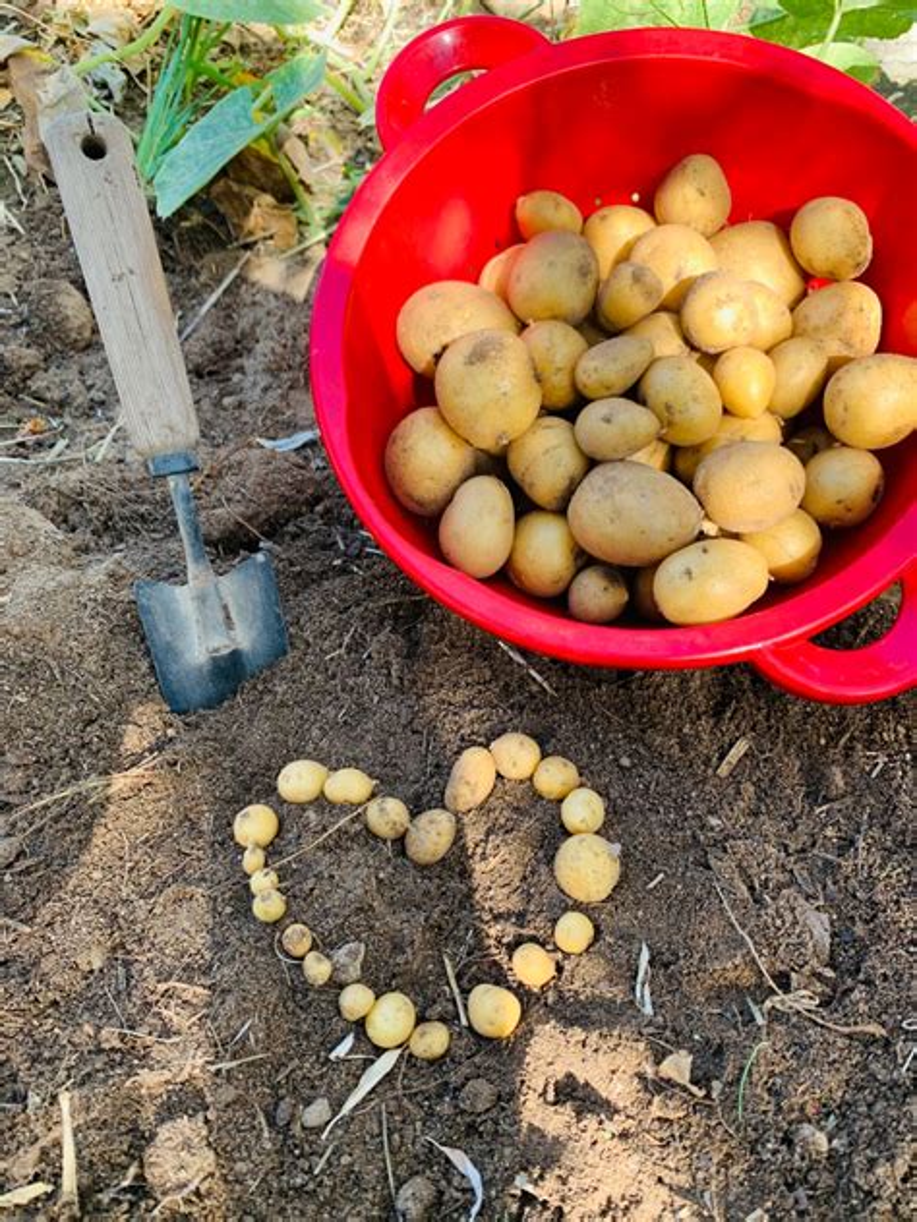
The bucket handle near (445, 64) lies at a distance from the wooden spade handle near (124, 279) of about eighteen centimetres.
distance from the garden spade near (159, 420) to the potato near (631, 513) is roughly twenty-two centimetres
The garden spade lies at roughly seventy-six centimetres from the camera.
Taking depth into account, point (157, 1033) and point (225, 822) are ten centimetres apart.
